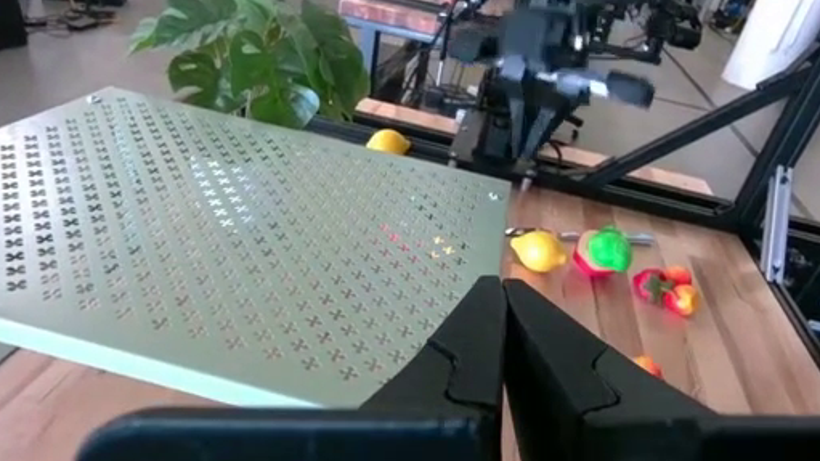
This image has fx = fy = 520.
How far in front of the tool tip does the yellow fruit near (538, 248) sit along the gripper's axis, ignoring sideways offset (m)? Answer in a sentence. The fingertips would draw level with the yellow fruit near (538, 248) after a forward move of 0.407 m.
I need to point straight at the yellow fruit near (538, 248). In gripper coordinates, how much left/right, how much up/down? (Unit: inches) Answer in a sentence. In gripper coordinates, pointing the fingers straight at the yellow fruit near (538, 248) calls for a shift of 3.1 in right and 6.3 in down.
